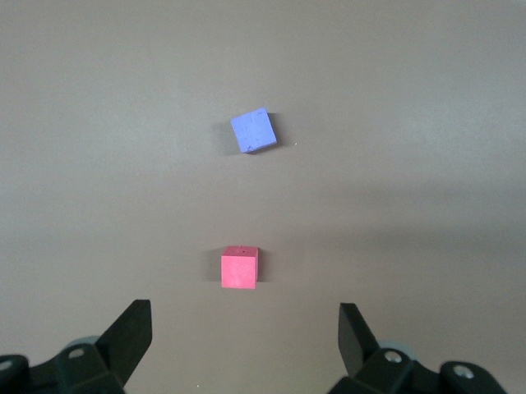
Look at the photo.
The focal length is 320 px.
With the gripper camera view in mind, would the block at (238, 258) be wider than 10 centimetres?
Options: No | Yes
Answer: No
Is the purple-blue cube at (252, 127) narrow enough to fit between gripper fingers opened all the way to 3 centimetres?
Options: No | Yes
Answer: No
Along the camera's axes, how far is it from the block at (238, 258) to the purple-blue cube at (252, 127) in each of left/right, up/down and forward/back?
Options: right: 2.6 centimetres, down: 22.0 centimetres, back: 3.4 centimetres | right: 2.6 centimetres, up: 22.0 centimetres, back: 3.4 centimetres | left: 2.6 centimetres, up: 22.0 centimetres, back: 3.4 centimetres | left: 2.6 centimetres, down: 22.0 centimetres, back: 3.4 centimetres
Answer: right: 2.6 centimetres, up: 22.0 centimetres, back: 3.4 centimetres
